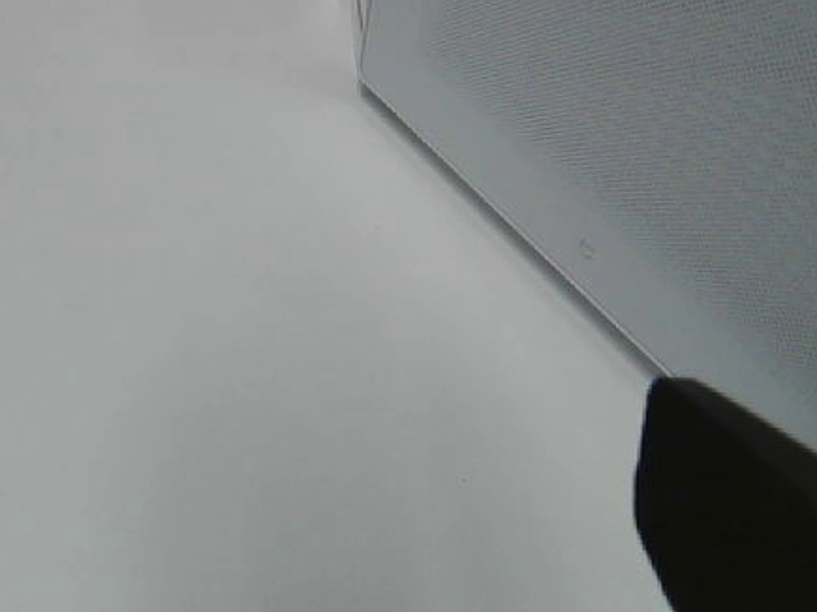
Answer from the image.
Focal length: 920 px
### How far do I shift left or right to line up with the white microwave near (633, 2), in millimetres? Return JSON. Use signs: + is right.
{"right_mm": 130}

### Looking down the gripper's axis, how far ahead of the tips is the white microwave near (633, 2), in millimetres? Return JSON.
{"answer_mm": 257}

